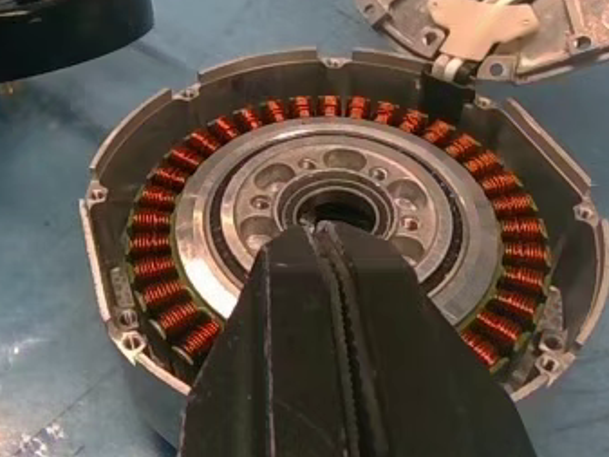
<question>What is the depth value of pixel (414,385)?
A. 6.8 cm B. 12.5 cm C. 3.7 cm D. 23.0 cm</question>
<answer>A.</answer>
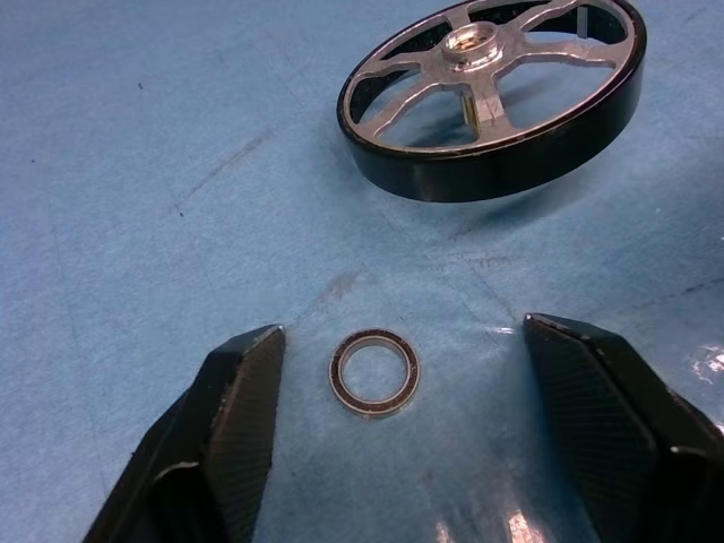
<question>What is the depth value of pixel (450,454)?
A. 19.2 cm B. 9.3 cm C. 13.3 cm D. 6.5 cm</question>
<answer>B.</answer>
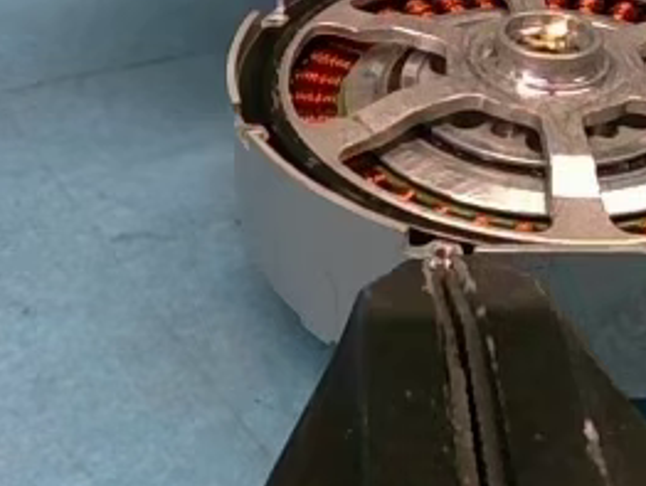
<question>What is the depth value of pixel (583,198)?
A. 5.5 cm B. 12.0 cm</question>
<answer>B.</answer>
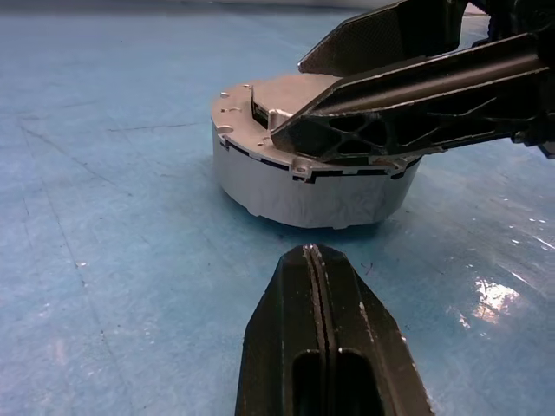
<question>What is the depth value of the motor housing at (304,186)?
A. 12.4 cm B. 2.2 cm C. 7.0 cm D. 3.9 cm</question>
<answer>A.</answer>
